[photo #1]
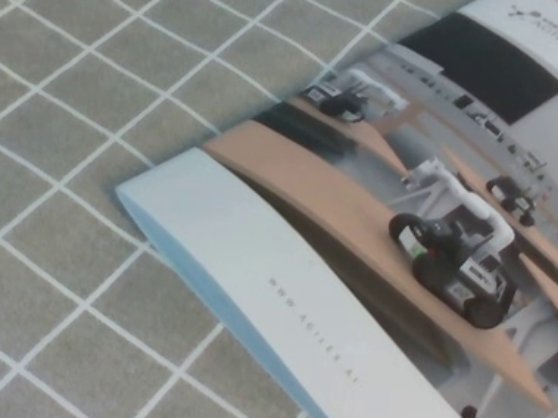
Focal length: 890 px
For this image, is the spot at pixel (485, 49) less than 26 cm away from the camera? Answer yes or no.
No

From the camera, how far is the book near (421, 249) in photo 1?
About 39.3 cm

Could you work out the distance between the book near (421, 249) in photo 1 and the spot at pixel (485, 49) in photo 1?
About 14.6 cm

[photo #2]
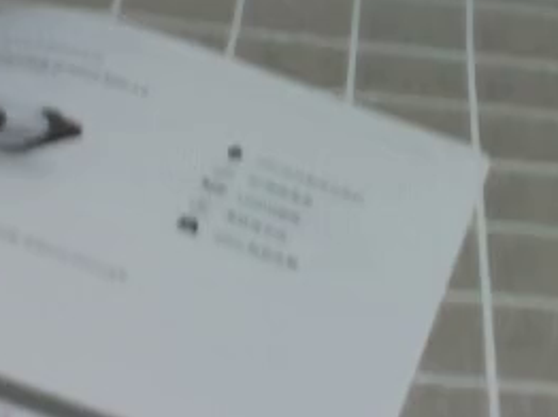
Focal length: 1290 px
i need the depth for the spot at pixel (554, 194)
About 43.8 cm

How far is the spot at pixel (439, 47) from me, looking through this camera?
About 52.1 cm

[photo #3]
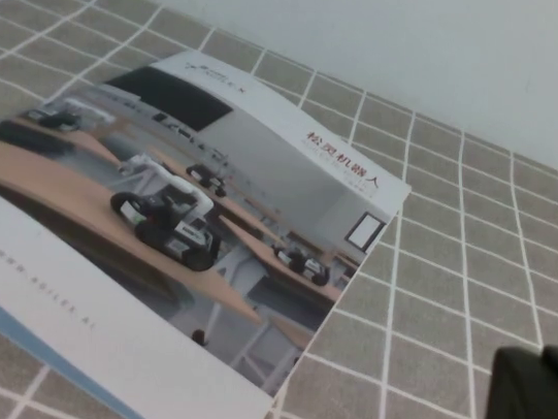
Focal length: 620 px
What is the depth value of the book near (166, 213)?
About 33.5 cm

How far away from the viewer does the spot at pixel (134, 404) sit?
About 25.1 cm

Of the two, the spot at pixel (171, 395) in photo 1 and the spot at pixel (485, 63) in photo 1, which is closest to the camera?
The spot at pixel (171, 395) in photo 1

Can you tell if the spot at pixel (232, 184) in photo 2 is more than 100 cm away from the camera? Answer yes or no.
No

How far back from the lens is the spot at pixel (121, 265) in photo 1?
About 37.0 cm

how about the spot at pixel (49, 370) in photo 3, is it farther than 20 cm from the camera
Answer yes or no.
Yes

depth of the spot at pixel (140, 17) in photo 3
About 53.7 cm

